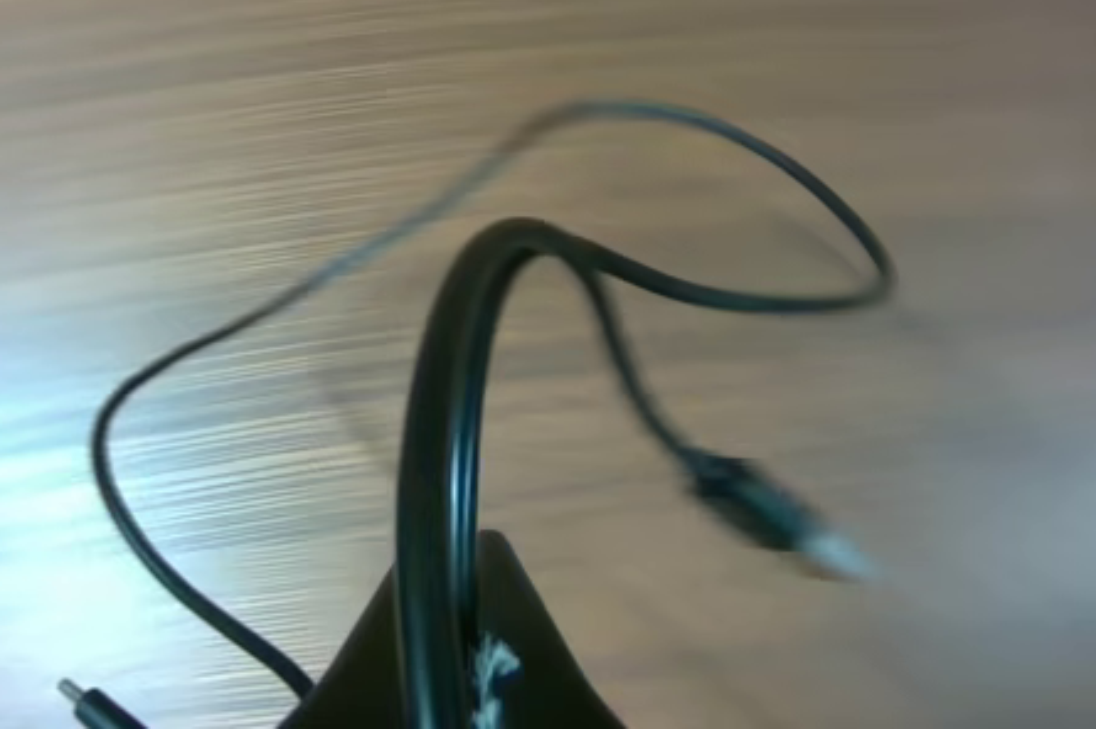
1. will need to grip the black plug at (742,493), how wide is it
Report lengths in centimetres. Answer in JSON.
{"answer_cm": 2.1}
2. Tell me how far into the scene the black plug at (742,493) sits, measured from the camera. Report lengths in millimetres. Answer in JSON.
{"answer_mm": 276}
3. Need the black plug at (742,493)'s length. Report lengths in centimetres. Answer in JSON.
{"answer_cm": 6.8}
